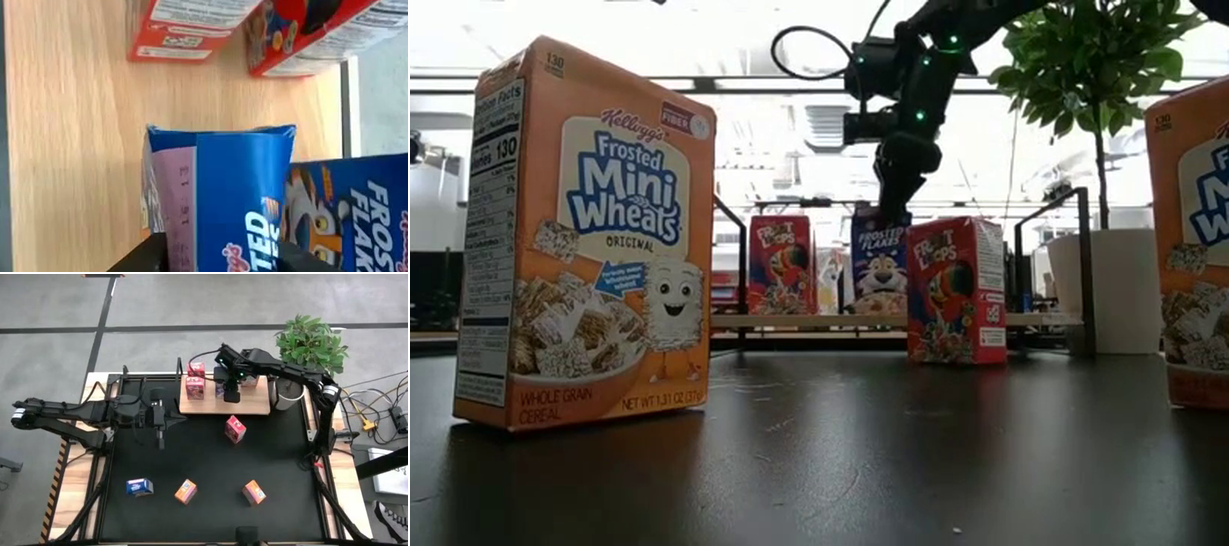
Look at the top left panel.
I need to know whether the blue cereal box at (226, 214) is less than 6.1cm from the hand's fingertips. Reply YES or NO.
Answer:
YES
